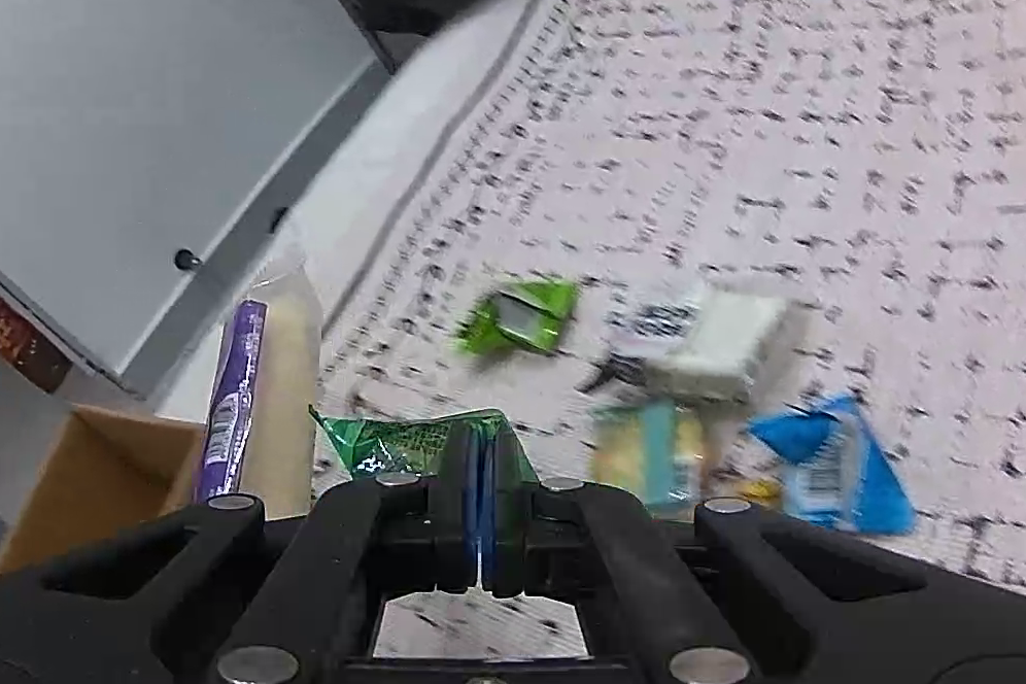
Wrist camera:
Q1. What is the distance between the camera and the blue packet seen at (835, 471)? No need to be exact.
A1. roughly 0.22 m

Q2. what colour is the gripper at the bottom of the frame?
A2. Black

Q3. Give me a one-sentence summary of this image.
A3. A black gripper is over a pale cloth with dark markings, with several colourful packets scattered on it and an open cardboard box at the left.

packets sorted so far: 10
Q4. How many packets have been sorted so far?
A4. 10 packets have been sorted so far.

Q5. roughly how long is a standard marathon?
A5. A standard marathon is about 42.2 km long.

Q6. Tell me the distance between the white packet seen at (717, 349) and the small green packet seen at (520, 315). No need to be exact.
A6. roughly 0.10 m

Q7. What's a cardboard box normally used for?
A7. Storing or carrying things

